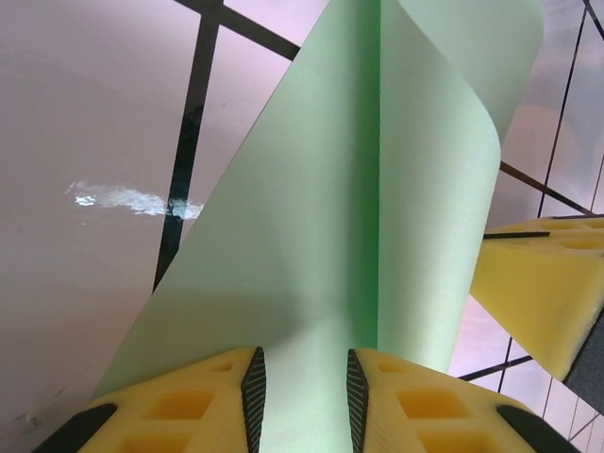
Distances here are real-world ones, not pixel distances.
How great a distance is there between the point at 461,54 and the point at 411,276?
0.280 ft

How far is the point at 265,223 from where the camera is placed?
9.0 centimetres

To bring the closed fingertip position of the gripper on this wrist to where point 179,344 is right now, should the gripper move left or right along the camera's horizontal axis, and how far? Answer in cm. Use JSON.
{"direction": "left", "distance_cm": 2.8}

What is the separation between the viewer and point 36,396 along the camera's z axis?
6.5cm

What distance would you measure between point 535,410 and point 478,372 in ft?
0.393

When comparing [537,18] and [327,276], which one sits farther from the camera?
[537,18]

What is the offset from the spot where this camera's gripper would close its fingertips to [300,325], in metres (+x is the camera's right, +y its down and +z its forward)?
(-0.001, -0.008, 0.010)

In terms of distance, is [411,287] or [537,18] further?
[537,18]

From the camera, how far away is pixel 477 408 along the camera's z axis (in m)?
0.063

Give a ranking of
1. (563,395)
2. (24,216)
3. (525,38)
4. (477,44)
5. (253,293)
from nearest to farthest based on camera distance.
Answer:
(24,216), (253,293), (477,44), (525,38), (563,395)

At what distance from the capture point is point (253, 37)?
8.0 cm

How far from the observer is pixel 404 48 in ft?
0.301

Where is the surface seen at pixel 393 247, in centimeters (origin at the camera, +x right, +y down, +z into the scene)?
(2.5, 0.5, 10.2)

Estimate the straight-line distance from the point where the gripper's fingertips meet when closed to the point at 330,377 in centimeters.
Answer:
2.5

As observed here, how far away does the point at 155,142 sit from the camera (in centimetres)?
7.1

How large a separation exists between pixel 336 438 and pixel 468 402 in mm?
71

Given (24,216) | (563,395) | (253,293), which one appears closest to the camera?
(24,216)

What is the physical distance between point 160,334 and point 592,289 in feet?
0.330

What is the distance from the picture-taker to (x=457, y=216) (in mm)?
95

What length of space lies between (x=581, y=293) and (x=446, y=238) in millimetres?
34

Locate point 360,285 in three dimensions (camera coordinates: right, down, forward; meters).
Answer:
(0.019, 0.018, 0.116)

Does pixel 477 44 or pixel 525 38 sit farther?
pixel 525 38

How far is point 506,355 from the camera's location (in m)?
0.206

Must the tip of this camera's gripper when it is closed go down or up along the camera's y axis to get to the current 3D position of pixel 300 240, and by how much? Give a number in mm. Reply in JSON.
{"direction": "up", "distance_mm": 31}

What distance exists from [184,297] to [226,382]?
2.0 centimetres

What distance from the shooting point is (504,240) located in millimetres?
113

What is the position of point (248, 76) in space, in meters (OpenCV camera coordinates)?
(-0.011, -0.033, 0.081)
